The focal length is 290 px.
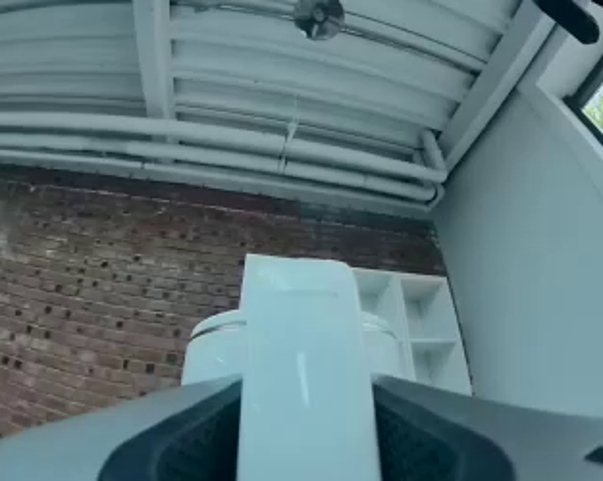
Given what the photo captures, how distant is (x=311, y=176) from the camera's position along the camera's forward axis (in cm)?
170.7

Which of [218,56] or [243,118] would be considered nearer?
[218,56]

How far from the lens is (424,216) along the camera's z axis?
212.0 cm

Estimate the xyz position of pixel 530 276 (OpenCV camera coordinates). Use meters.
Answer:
(1.196, 0.199, 1.297)

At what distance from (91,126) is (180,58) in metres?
0.661

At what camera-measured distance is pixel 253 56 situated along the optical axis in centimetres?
150.9

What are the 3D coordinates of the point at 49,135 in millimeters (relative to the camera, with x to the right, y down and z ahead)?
(-1611, -652, 1432)

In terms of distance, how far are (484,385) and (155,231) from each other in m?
2.151

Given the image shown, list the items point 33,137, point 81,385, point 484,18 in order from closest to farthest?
point 81,385 < point 484,18 < point 33,137

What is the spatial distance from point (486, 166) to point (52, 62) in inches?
116.69

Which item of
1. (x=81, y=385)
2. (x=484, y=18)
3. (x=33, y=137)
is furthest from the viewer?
(x=33, y=137)

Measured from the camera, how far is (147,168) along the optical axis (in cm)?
166.3

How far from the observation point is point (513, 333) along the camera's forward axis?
4.441ft

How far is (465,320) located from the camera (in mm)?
1720

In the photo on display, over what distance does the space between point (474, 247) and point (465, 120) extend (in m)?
0.827

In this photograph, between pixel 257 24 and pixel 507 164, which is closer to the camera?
pixel 257 24

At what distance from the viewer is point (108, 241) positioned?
1.495 m

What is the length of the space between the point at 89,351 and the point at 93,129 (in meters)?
1.209

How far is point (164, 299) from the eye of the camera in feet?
4.579

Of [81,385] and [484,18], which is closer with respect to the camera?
[81,385]

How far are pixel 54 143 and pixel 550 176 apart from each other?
9.365 feet

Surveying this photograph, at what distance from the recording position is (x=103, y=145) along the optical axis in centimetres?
150.5

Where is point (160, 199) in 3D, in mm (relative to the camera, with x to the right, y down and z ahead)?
(-899, -260, 1736)
